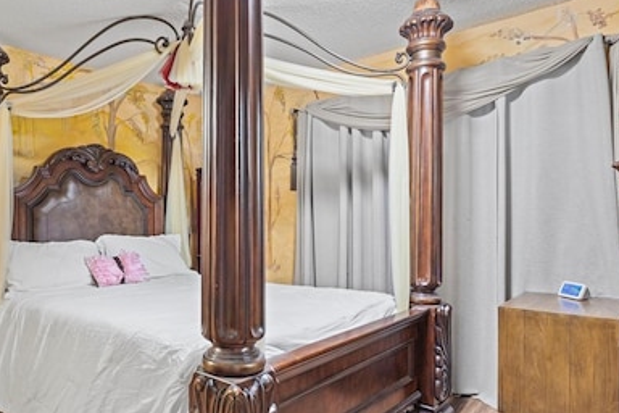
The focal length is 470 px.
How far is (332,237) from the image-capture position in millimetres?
3819

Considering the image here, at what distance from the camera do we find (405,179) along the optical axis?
2550 millimetres

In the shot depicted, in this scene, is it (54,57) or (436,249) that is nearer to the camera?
(436,249)

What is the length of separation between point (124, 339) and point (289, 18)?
85.6 inches

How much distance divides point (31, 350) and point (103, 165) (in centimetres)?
169

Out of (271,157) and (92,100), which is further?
(271,157)

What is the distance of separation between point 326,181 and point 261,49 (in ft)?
7.94

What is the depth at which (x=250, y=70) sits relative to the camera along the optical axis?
1.41 meters

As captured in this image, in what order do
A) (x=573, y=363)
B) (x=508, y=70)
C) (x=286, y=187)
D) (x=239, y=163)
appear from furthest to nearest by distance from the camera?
(x=286, y=187), (x=508, y=70), (x=573, y=363), (x=239, y=163)

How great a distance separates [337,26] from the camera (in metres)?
3.15

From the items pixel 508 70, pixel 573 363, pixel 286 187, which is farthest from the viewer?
pixel 286 187

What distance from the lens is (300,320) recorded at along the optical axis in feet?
7.02

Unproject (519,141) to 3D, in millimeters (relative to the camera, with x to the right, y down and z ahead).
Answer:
(1257, -394, 3029)

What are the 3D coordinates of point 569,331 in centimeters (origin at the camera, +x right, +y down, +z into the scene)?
(119, 58, 231)

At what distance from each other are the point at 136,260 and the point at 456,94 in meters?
2.48

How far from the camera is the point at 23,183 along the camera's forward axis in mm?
3114

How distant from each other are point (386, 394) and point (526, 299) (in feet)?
3.23

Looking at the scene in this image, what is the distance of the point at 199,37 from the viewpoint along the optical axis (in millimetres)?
2063

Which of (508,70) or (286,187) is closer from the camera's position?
(508,70)

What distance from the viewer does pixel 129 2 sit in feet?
8.53

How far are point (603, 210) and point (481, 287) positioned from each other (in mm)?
814

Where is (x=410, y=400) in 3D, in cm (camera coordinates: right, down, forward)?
(51, 101, 249)

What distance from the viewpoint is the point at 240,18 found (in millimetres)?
1395
